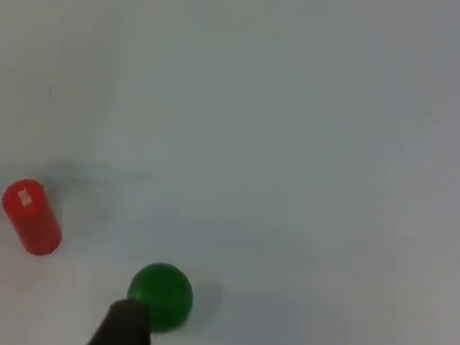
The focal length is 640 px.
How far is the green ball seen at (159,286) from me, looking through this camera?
0.411 m or so.

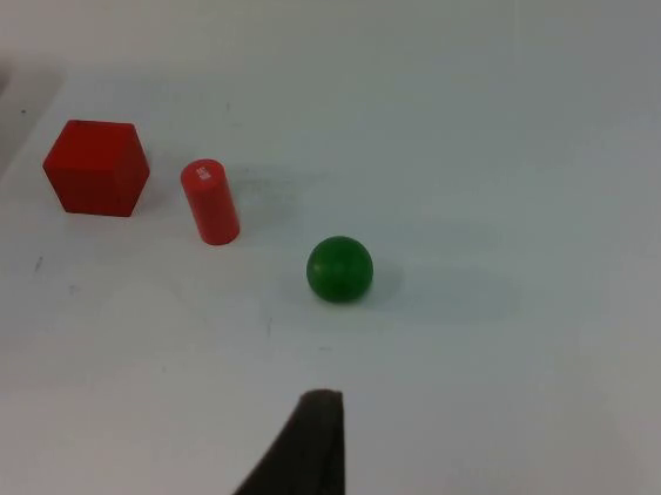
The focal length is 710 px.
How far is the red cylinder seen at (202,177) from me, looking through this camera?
0.467 m or so.

